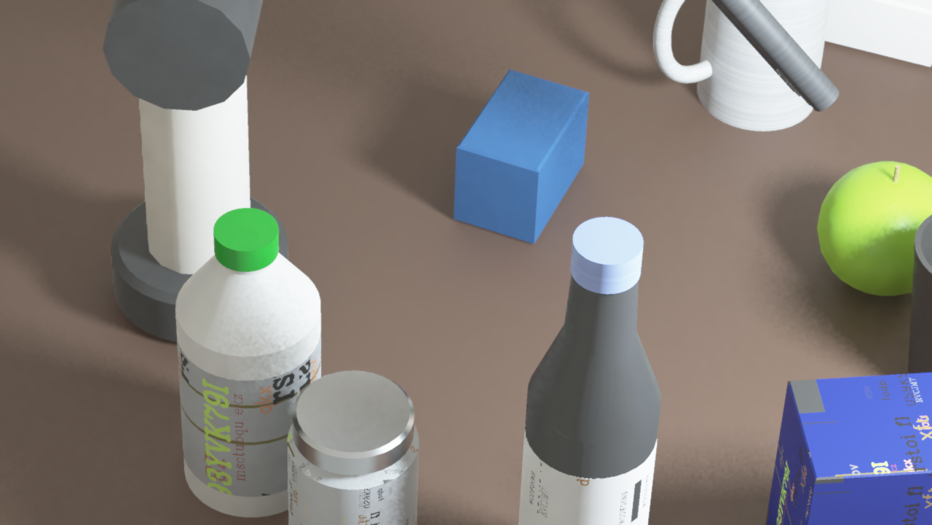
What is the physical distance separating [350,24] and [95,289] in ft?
0.878

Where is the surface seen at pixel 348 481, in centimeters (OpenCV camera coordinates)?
(-5.4, 10.0, 126.0)

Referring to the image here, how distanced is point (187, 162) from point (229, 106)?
0.037 metres

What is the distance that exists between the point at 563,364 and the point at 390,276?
0.297m

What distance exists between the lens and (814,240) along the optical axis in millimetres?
1523

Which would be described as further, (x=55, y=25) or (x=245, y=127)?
(x=55, y=25)

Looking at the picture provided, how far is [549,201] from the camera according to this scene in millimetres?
1516

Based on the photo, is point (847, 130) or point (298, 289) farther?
point (847, 130)

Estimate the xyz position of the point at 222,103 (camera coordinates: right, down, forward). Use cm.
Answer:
(-12.0, -7.8, 136.6)

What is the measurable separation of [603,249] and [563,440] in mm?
99

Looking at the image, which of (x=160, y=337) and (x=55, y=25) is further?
(x=55, y=25)

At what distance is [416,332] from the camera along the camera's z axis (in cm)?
146.0

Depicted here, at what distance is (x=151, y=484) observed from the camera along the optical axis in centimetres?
137.5

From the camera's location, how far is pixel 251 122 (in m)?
1.582

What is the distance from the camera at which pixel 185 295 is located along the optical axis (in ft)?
4.278

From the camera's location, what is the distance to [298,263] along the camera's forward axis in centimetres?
149.7

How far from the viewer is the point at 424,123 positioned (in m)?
1.586
